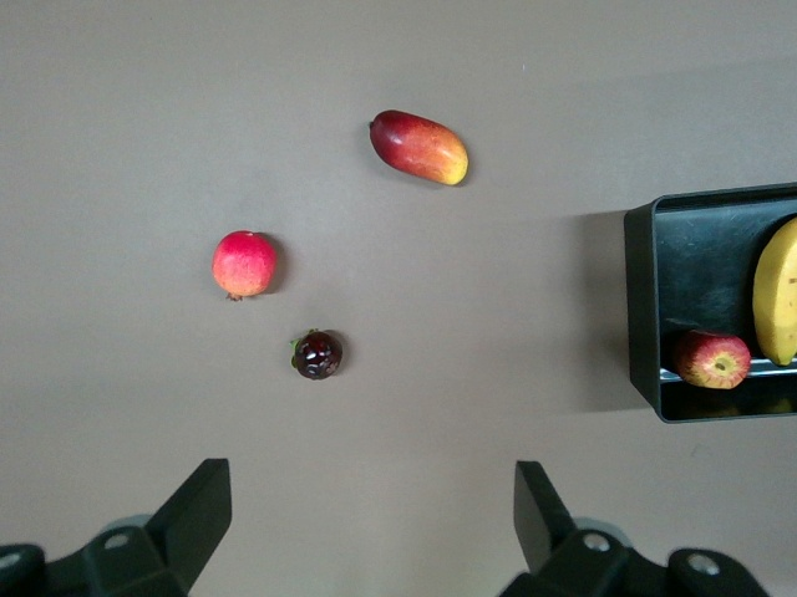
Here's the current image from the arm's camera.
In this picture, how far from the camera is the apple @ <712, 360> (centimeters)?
~53.7 cm
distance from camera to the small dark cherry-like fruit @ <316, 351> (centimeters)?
~58.9 cm
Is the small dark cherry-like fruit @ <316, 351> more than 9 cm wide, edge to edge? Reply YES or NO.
NO
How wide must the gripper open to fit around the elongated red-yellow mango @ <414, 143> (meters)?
~0.063 m
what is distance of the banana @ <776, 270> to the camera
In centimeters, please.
~54.2 cm
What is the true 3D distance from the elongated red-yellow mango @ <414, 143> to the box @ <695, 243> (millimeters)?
~361 mm
